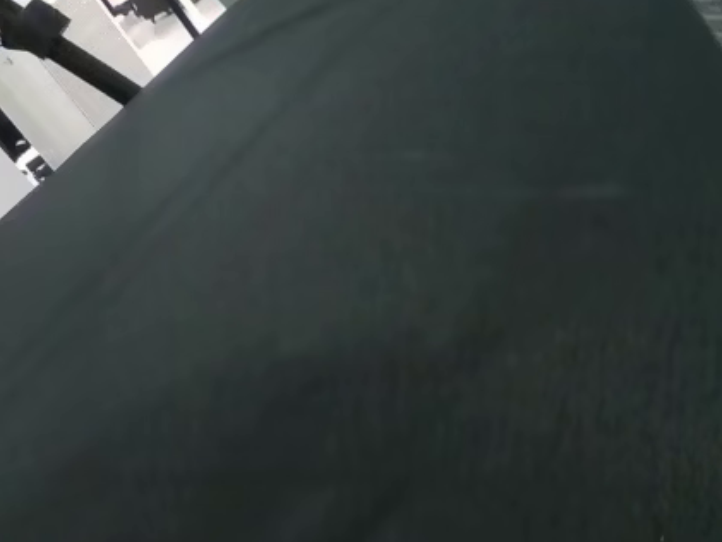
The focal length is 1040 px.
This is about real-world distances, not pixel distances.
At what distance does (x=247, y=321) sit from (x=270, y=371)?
39 millimetres

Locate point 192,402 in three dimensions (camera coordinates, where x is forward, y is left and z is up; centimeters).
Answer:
(30.0, 4.9, -3.8)

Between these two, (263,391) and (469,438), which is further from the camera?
(263,391)

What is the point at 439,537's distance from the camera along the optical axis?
195 mm

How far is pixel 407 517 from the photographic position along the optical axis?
8.05 inches

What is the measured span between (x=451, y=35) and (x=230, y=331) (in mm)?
177

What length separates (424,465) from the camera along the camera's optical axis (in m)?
0.214

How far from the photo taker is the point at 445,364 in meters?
0.240

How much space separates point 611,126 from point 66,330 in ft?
0.778

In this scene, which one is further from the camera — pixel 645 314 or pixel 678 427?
pixel 645 314

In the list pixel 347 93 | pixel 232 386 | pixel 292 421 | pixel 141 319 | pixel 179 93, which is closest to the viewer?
pixel 292 421

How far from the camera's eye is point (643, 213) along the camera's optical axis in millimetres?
243

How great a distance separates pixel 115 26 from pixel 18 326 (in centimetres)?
263.5

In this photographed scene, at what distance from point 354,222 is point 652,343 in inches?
5.79

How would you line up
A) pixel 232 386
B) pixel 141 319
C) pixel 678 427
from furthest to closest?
pixel 141 319 > pixel 232 386 > pixel 678 427

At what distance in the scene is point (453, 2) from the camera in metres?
0.467

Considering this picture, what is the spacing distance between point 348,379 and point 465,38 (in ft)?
0.669

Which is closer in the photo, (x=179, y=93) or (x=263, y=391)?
(x=263, y=391)

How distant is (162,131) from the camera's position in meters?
0.610

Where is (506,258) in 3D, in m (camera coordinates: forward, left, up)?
(0.263, -0.036, 0.003)

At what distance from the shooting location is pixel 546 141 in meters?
0.303

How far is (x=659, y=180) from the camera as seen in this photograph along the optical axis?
251mm

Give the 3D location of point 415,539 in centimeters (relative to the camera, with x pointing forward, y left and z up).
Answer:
(19.8, -1.0, -5.1)
